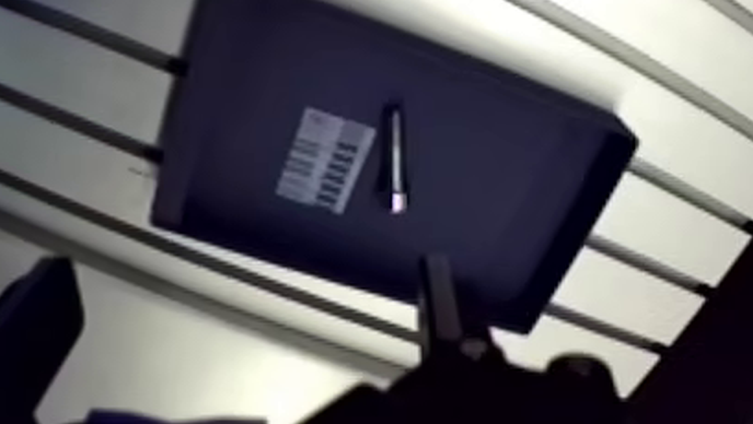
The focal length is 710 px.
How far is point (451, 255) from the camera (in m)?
0.378
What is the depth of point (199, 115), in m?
0.312
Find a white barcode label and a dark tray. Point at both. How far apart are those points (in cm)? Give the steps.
White barcode label: at (332, 142), depth ≈ 34.5 cm
Dark tray: at (516, 150), depth ≈ 34.9 cm
Difference in the image plane ≈ 9.2 cm
Depth difference = 34.9 - 34.5 = 0.4 cm
Distance = √(difference in the image plane² + depth difference²) = √(9.2² + 0.4²) = 9.2 cm
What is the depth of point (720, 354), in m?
1.605
